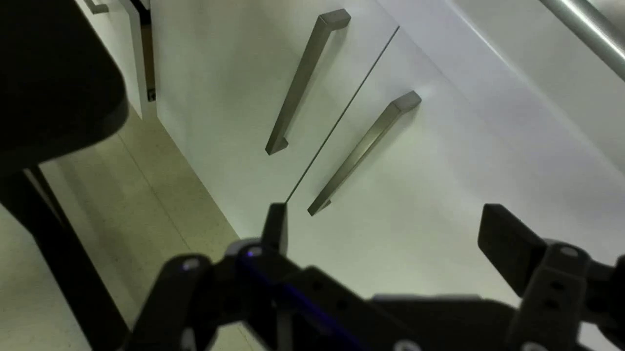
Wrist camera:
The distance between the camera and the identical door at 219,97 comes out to 0.648 metres.
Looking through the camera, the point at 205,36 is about 0.587 metres away.
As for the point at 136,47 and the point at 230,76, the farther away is the point at 136,47.
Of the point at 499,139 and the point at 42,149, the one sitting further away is the point at 499,139.
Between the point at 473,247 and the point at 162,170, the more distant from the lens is the point at 162,170.
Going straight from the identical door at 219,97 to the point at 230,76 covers 0.078 metres.
